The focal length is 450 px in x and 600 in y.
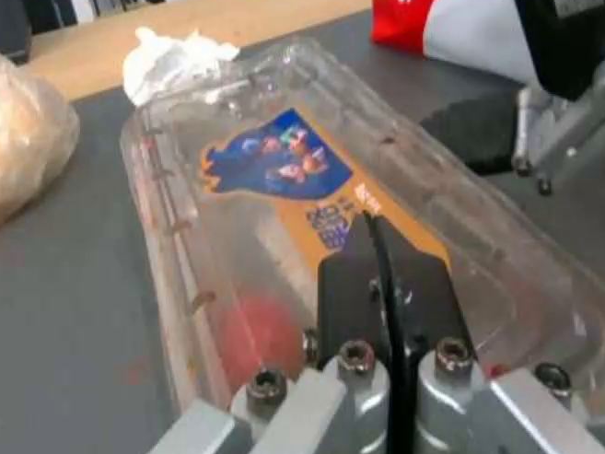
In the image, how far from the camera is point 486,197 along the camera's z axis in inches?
8.34

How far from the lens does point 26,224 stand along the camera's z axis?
25.0 centimetres

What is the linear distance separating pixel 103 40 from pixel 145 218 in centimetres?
34.5

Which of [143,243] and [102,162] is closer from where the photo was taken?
[143,243]

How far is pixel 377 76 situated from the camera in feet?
1.08

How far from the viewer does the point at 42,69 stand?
0.47 metres

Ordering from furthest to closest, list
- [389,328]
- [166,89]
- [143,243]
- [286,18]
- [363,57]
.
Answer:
[286,18], [363,57], [166,89], [143,243], [389,328]

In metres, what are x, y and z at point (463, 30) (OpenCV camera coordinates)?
(0.101, -0.092, 0.276)

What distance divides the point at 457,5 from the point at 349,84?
0.08 m

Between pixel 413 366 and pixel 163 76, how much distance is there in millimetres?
234

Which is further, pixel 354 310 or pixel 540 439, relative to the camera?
pixel 354 310

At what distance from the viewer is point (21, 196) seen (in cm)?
25.1

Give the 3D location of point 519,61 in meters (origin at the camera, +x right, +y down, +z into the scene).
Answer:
(0.127, -0.073, 0.255)

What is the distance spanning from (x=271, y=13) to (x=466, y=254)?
379 millimetres

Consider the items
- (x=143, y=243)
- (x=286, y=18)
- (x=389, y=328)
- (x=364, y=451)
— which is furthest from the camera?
(x=286, y=18)

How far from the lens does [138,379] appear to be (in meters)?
0.16

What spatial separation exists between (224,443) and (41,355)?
0.14m

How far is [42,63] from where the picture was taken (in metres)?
0.48

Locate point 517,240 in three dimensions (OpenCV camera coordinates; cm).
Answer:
(9.5, 0.4, 19.1)

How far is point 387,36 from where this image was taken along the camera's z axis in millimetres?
356

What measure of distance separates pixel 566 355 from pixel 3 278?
0.24 m

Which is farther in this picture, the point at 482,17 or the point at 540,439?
the point at 482,17

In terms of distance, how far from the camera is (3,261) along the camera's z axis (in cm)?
22.8
